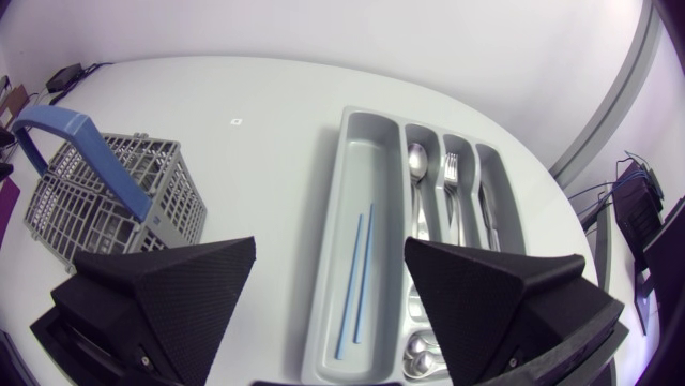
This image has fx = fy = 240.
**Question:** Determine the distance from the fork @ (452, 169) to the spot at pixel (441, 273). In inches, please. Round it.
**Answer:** About 13 in apart.

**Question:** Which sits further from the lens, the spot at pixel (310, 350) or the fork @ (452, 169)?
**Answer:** Probably the fork @ (452, 169).

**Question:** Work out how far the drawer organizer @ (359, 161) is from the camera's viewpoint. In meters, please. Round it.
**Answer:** 0.36 m or so.

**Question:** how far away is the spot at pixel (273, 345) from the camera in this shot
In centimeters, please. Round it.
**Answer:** Estimated at 20 cm.

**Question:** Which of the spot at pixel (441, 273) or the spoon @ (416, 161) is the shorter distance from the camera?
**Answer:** It's the spot at pixel (441, 273).

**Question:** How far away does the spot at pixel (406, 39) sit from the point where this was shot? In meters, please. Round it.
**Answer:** It's about 0.49 m away.

